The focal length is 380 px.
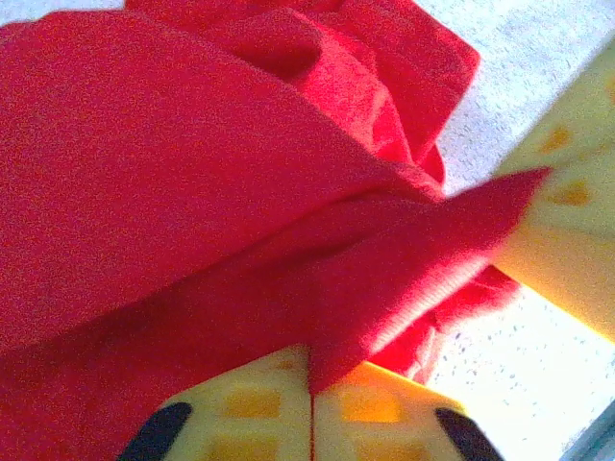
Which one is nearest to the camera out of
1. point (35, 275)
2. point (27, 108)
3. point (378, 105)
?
point (35, 275)

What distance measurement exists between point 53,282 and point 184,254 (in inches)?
1.42

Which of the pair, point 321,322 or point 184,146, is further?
point 184,146

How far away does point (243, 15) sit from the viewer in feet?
0.80

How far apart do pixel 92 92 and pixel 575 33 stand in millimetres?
474

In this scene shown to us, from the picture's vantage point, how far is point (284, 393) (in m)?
0.07

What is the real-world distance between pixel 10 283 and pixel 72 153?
40 mm

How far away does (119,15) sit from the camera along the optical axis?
132 millimetres

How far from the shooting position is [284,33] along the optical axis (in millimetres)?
162

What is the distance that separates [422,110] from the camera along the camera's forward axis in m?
0.24

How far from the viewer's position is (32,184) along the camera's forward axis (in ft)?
0.35

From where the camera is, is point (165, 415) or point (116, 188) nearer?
point (165, 415)

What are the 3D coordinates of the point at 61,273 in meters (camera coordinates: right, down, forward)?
(-0.064, 0.011, 0.096)

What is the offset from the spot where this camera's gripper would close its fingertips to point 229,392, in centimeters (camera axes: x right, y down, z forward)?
(-1.6, -0.4, -2.4)

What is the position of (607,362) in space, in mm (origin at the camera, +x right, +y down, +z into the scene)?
(220, 97, 271)

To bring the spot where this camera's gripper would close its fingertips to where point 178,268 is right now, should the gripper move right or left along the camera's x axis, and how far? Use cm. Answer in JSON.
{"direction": "left", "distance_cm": 3.3}

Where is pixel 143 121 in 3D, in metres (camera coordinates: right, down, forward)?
(-0.050, -0.033, 0.114)

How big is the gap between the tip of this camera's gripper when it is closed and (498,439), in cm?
19.9

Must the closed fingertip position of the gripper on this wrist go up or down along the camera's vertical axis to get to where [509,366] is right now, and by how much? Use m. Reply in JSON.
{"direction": "down", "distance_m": 0.056}

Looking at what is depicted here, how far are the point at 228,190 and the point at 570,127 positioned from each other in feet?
0.24

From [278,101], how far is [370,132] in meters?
0.08

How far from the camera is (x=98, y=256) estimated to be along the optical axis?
0.316ft

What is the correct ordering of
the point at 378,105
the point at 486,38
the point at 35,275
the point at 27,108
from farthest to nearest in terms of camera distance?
the point at 486,38
the point at 378,105
the point at 27,108
the point at 35,275

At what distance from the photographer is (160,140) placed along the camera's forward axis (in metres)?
0.11

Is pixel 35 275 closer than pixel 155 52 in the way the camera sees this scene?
Yes

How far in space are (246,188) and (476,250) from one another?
5.9 centimetres

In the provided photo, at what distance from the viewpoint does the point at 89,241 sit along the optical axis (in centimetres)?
9.8
